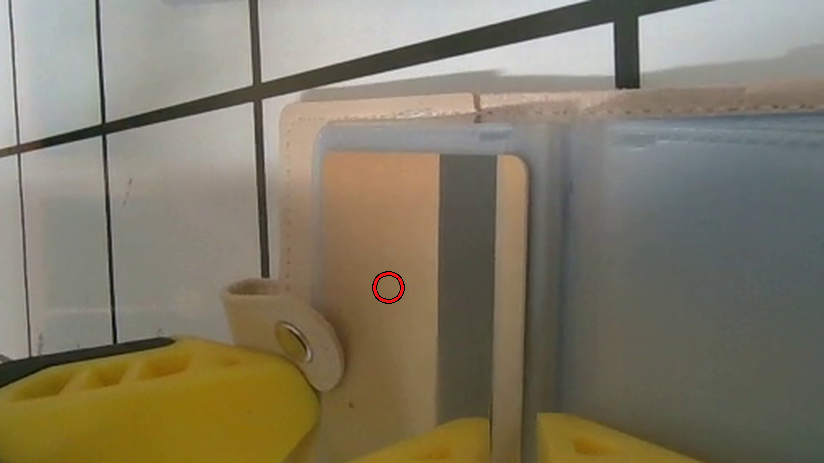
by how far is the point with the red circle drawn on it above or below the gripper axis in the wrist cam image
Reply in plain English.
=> Approximately 0.7 centimeters up.
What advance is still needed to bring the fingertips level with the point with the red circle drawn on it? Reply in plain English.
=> Still 3.2 centimeters.
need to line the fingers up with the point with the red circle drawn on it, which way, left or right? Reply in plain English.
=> Going by the photo, left.
